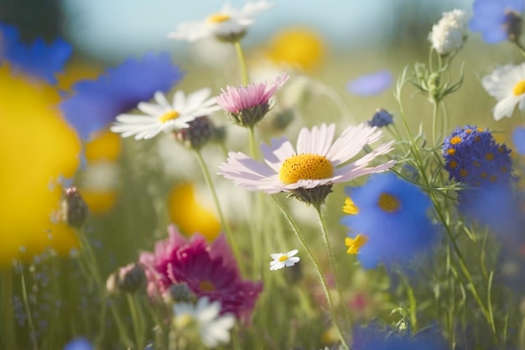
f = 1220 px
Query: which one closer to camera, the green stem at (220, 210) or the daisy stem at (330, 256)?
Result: daisy stem
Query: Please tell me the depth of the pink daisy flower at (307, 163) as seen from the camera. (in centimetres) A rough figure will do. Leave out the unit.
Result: 35
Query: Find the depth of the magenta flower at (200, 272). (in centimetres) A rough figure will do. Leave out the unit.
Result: 41
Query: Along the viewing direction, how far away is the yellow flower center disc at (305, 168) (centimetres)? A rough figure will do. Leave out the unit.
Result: 35
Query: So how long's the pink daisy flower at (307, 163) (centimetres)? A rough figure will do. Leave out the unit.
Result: 5
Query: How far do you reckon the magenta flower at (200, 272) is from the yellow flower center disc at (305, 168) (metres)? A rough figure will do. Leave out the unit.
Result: 0.07
